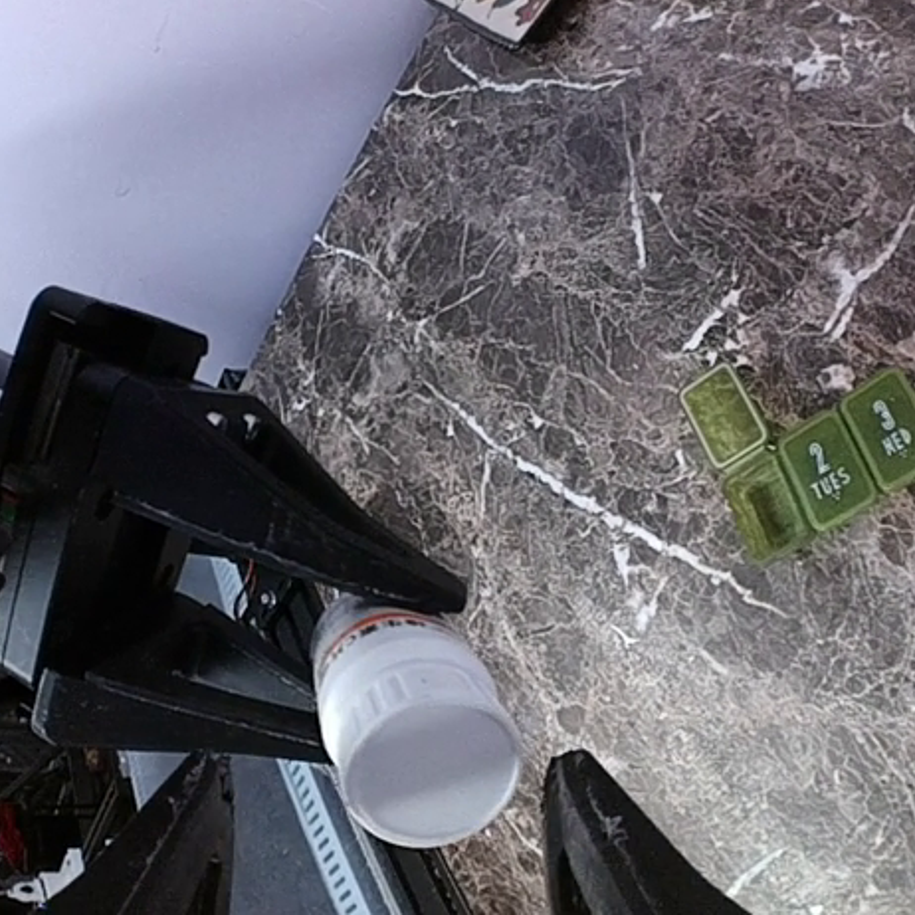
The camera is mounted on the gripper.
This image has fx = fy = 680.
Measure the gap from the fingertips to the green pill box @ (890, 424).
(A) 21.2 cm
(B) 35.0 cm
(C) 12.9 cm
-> (A) 21.2 cm
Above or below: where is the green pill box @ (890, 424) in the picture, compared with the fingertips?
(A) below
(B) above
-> (B) above
